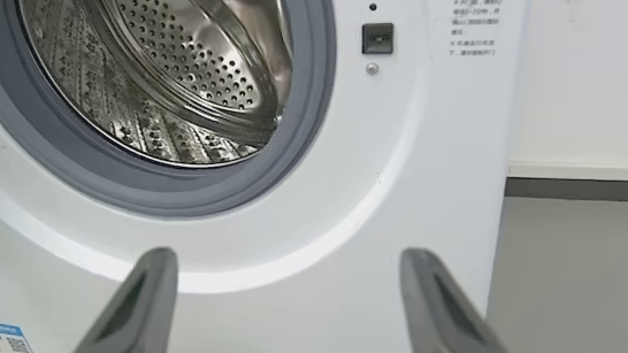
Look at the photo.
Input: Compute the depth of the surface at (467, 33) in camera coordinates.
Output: By my estimate, the surface at (467, 33) is 392 mm from the camera.
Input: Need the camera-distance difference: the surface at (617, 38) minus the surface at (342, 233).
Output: Along the optical axis, the surface at (617, 38) is offset behind the surface at (342, 233) by 441 mm.
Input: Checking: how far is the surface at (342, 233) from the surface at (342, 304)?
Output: Measured in 3D, the distance from the surface at (342, 233) to the surface at (342, 304) is 80 mm.
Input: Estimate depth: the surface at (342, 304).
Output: The distance between the lens and the surface at (342, 304) is 536 mm.
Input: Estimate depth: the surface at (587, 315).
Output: The surface at (587, 315) has a depth from the camera of 832 mm.
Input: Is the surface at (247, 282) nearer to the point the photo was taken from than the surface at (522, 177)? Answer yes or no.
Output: yes
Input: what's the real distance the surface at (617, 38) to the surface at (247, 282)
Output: distance from the surface at (617, 38) to the surface at (247, 282) is roughly 742 mm
